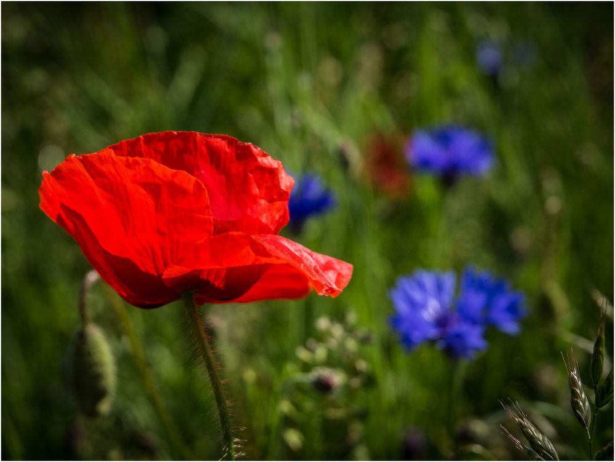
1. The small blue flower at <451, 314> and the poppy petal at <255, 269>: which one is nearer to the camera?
The poppy petal
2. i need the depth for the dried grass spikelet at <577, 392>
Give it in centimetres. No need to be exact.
22 cm
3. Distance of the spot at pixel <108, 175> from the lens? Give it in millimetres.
227 mm
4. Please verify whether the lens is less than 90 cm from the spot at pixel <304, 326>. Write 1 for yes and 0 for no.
1
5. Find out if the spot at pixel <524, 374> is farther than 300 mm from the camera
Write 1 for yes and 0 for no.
1
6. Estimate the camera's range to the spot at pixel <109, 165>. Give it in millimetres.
226 mm
